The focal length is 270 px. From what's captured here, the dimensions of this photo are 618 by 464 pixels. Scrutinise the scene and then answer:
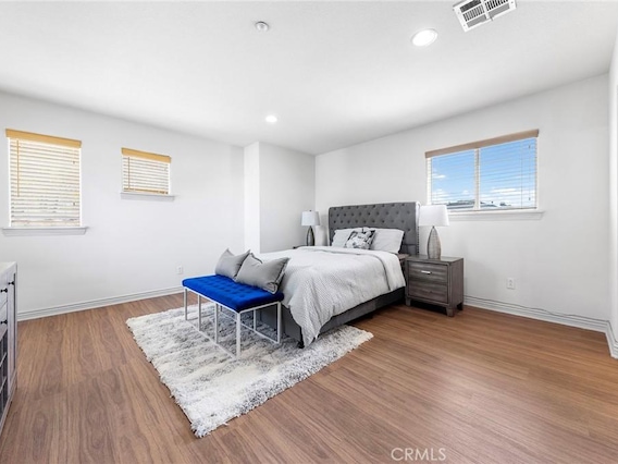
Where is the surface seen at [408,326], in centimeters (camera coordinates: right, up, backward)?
(105, -99, -283)

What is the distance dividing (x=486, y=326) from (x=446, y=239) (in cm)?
123

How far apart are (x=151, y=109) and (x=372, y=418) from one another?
153 inches

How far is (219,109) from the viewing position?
335cm

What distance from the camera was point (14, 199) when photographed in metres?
3.02

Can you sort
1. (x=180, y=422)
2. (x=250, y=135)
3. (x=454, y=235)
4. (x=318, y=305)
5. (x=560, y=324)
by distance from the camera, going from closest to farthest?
(x=180, y=422)
(x=318, y=305)
(x=560, y=324)
(x=454, y=235)
(x=250, y=135)

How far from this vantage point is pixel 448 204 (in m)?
3.65

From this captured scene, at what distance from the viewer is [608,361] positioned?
2.06 m

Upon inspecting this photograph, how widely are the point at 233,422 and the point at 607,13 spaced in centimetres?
354

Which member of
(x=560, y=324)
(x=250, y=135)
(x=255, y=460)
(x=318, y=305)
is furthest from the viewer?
(x=250, y=135)

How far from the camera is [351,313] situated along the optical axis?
9.15 feet

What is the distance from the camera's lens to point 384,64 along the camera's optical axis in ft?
7.91

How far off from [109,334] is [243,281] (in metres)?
1.43

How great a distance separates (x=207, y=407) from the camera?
1.59 m

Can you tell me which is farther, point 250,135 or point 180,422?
point 250,135

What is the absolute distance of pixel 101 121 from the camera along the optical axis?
11.5 feet

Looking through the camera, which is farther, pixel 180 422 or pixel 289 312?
pixel 289 312

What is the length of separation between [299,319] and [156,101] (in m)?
2.93

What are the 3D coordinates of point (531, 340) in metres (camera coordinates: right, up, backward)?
(2.04, -0.99, -2.46)

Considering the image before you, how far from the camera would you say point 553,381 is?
1818 millimetres

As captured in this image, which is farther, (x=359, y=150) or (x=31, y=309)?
(x=359, y=150)

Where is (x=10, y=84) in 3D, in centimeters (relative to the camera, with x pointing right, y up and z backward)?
(-301, 149, -276)

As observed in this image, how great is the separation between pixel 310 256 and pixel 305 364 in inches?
56.0
